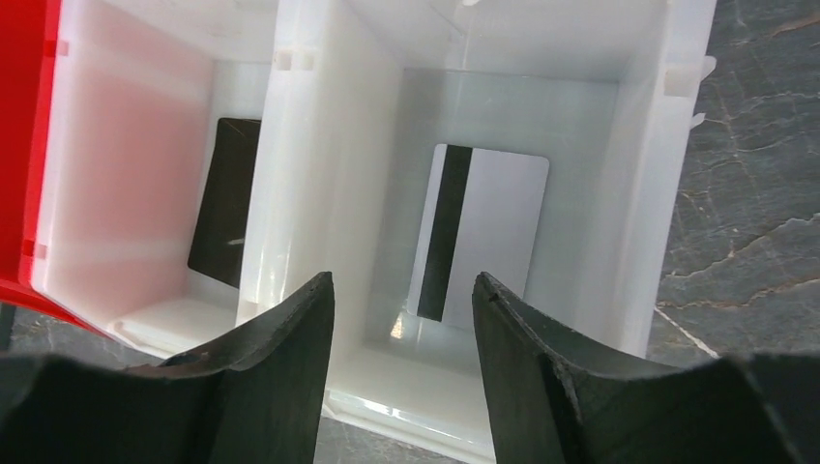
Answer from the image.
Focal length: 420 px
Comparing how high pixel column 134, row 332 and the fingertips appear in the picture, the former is lower.
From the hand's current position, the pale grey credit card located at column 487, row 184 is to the right.
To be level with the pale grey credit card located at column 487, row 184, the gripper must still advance 6 cm.
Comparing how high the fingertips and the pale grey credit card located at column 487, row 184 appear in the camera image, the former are lower.
